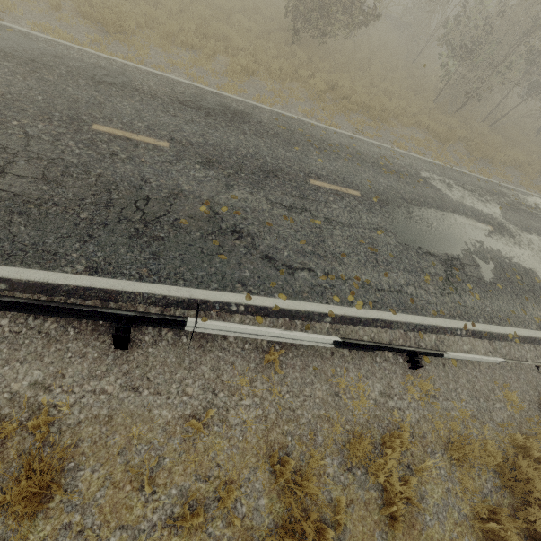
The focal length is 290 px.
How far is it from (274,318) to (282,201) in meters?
2.90

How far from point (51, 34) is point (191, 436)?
35.1 ft

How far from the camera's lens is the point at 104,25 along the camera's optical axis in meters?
8.82

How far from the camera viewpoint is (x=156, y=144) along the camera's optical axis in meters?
6.27

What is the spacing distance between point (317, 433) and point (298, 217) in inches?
166

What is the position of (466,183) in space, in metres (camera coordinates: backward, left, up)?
(-10.91, -7.49, 3.32)

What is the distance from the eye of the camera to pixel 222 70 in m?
10.2

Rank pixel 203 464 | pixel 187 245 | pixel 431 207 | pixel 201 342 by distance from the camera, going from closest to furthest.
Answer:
1. pixel 203 464
2. pixel 201 342
3. pixel 187 245
4. pixel 431 207

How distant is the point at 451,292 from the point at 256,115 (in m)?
7.27

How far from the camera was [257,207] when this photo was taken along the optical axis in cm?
619

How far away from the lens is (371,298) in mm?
5866

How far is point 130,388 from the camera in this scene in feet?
12.4

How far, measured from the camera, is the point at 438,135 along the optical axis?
44.9 ft

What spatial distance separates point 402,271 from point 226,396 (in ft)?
15.7

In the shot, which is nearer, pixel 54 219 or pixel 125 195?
pixel 54 219

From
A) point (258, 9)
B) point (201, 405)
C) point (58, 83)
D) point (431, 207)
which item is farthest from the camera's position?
point (258, 9)

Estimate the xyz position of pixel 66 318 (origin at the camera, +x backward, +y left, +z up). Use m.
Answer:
(-3.97, 2.81, -0.67)

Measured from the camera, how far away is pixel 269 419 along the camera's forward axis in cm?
410

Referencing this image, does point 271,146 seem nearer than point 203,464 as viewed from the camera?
No

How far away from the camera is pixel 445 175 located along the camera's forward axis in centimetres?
1070

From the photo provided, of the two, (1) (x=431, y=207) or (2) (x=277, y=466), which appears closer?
(2) (x=277, y=466)

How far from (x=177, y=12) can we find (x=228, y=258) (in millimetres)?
13013

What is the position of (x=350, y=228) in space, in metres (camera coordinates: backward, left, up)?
(-6.84, -1.91, 1.01)
